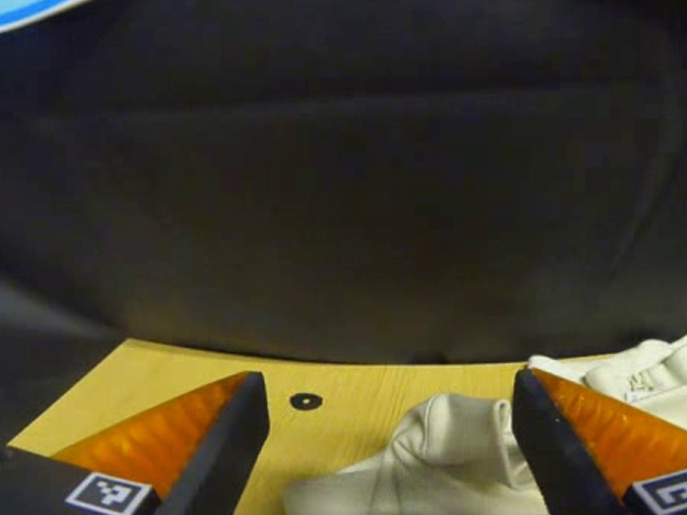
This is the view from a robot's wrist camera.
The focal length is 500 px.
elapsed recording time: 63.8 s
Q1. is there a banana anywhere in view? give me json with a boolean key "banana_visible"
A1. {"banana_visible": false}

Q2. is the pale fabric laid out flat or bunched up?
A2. bunched up

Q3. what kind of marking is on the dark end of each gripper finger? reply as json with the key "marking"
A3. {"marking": "black and white square fiducial tag"}

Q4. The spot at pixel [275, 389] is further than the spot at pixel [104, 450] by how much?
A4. 29.2 cm

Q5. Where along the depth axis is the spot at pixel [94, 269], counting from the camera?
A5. 35.1 cm

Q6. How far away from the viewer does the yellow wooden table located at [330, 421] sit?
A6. 35.1 cm

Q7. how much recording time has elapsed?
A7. 63.8 seconds of recording time have elapsed.

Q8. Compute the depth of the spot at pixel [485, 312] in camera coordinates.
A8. 29.7 cm

